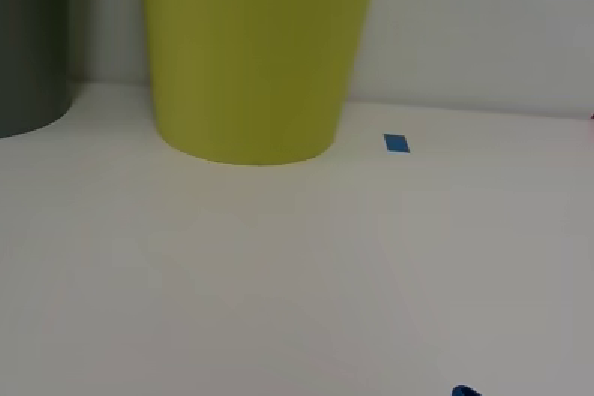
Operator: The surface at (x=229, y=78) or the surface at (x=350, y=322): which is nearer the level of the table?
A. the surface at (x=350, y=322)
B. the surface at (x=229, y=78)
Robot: A.
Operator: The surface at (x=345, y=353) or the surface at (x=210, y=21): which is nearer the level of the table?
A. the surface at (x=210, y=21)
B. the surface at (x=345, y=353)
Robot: B.
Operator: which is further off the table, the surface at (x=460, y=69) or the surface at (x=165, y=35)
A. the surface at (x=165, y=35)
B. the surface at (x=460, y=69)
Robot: A.
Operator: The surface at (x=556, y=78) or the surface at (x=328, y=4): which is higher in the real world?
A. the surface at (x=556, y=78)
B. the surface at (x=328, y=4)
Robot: B.
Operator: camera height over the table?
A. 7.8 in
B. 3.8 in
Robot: A.
